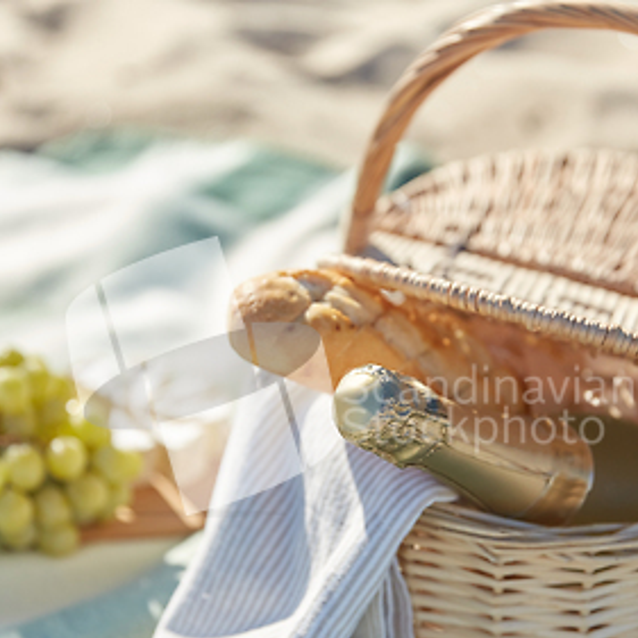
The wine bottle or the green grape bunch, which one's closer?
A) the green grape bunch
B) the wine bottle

B

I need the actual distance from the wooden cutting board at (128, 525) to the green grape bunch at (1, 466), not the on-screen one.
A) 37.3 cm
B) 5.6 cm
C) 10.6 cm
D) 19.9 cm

C

